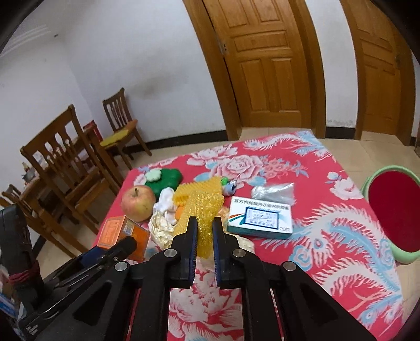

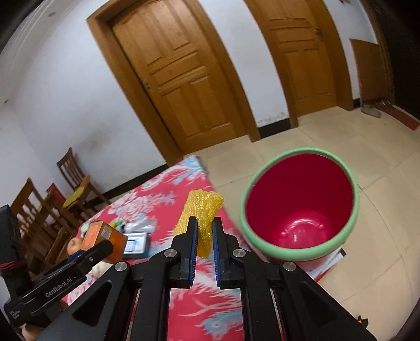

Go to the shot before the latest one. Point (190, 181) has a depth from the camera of 36.5 centimetres.
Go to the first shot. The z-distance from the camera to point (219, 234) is 9.5 centimetres.
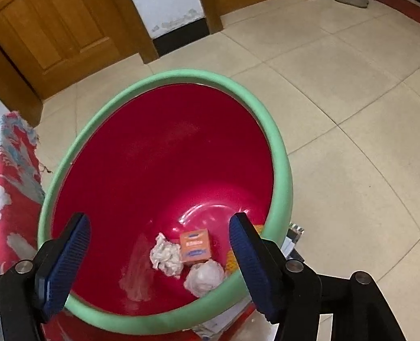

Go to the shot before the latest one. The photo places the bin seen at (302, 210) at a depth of 42.6 centimetres.
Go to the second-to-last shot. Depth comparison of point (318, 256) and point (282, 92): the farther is point (282, 92).
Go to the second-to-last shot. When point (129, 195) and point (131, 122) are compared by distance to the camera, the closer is point (129, 195).
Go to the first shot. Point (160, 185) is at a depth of 34.5 centimetres.
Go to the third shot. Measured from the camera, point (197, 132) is 30.6 centimetres away.
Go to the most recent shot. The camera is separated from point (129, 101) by 26.5 centimetres.
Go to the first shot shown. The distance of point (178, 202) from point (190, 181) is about 12.7 centimetres.
